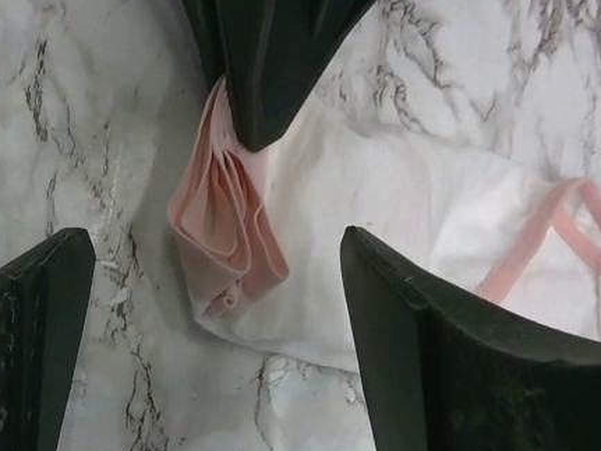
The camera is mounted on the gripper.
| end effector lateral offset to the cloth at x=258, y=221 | Right by 12 mm. |
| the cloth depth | 155 mm. |
